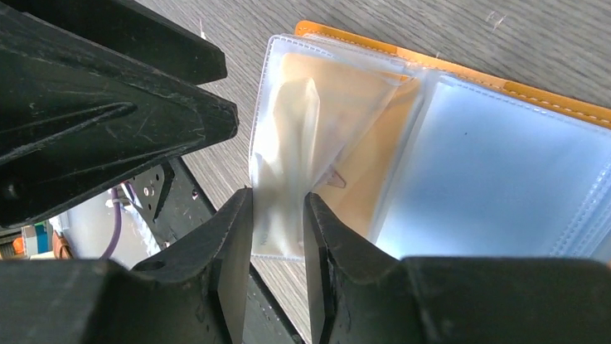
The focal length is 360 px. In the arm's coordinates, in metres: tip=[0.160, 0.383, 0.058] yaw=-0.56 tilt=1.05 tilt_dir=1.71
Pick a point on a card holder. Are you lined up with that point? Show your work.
Card holder: at (560, 99)
Going straight down, the gripper lands at: (275, 198)
Gap right in the image ≈ 0.084 m
Gap up in the image ≈ 0.041 m
Image right, in the arm's axes = (cos(yaw), sin(yaw)) = (cos(-0.56), sin(-0.56)) = (0.847, -0.531)
Image up, in the arm's axes = (-sin(yaw), cos(yaw)) = (0.531, 0.847)
Move = gap right × image right + gap up × image up = 0.084 × (0.847, -0.531) + 0.041 × (0.531, 0.847) = (0.093, -0.010) m
Goal = tip + move = (0.160, 0.383) + (0.093, -0.010) = (0.253, 0.373) m
Distance to move = √(0.093² + (-0.010)²) = 0.094 m
Lined up (within 0.02 m)? 0.094 ≥ 0.02, so no
